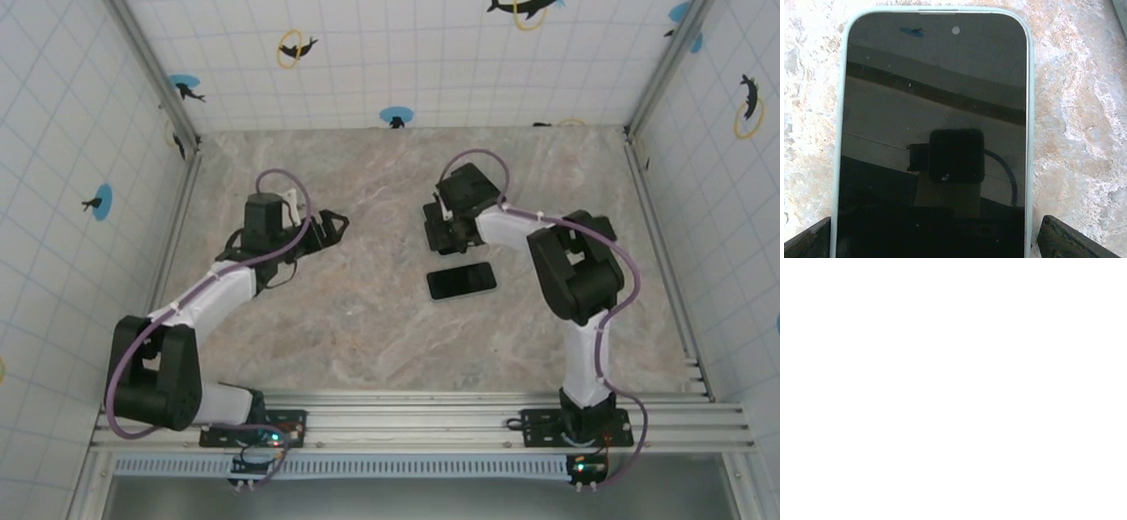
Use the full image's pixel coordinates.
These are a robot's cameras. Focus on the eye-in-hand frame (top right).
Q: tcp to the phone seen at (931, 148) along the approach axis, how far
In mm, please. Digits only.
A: 10
